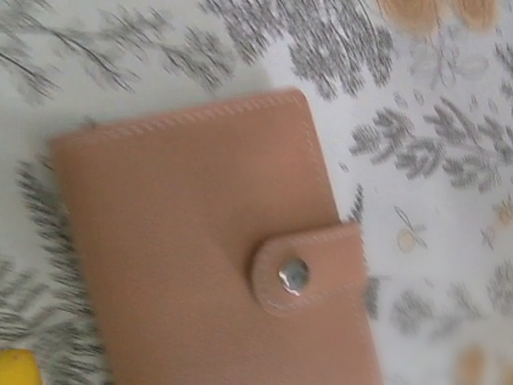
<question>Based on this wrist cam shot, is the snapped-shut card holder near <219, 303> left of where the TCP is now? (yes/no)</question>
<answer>Yes.</answer>
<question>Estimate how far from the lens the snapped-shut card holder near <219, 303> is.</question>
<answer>Approx. 12.4 cm.</answer>
